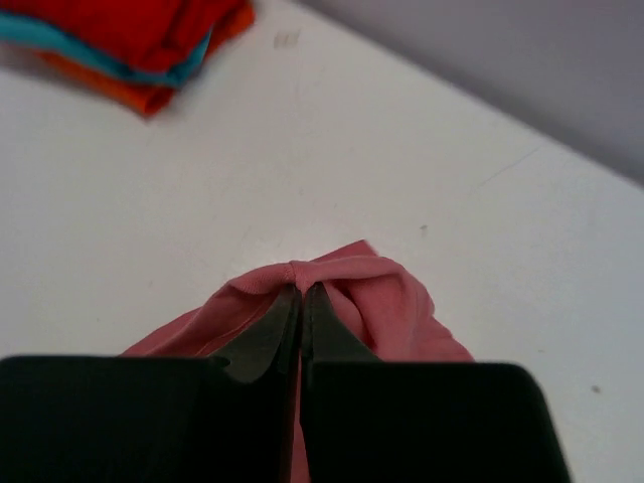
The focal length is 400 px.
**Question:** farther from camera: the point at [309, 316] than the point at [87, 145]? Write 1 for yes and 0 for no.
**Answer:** 0

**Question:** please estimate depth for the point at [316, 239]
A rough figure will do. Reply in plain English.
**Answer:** In camera coordinates, the point at [316, 239] has a depth of 0.37 m.

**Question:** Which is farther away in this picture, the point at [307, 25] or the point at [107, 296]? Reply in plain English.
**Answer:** Between the point at [307, 25] and the point at [107, 296], the greater distance from the camera belongs to the point at [307, 25].

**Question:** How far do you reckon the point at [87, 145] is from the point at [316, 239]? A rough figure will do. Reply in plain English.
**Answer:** From the point at [87, 145] to the point at [316, 239] it is 0.25 m.

